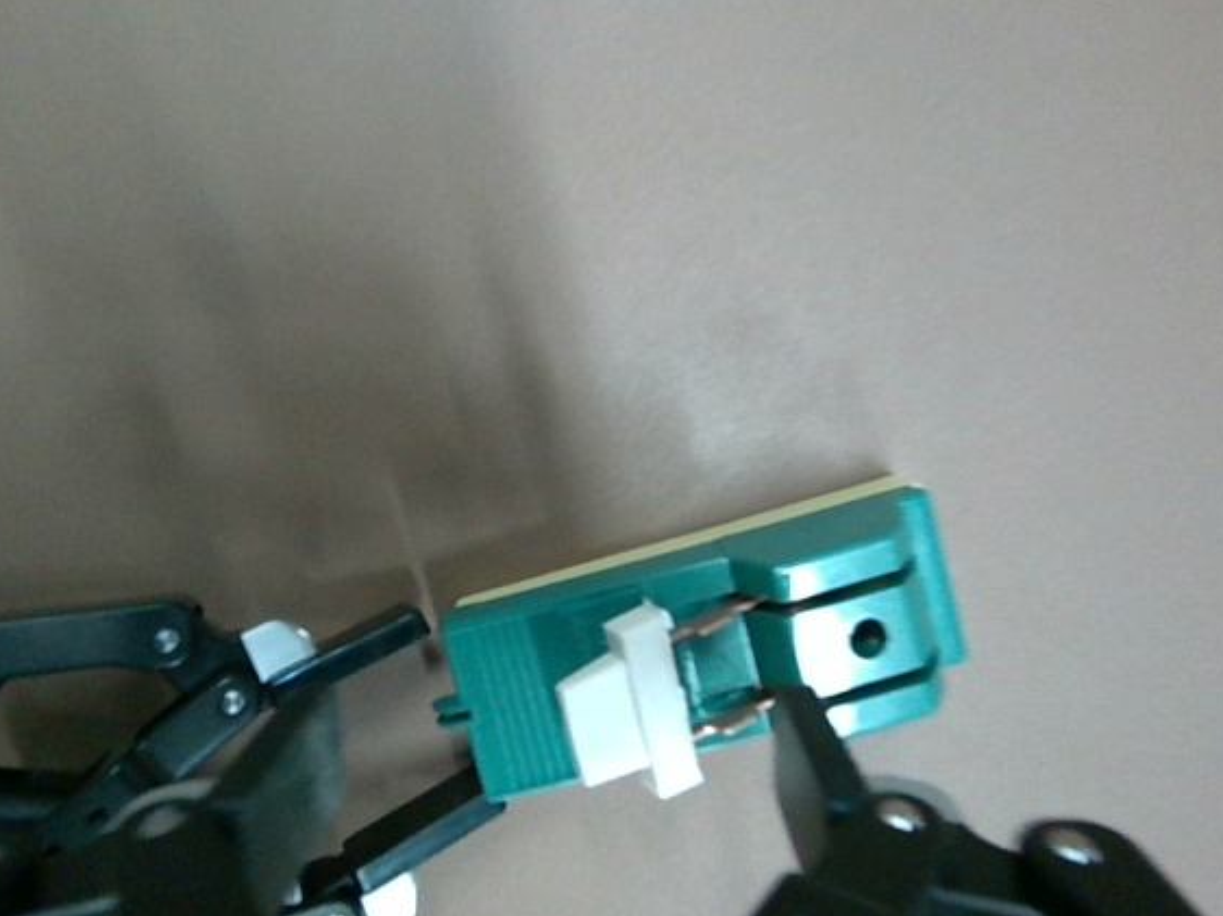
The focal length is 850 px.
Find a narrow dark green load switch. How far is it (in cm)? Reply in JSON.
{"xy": [634, 662], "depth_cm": 17.0}
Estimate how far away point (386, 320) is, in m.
0.213
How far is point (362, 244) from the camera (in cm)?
21.1
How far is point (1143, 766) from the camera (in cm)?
23.1
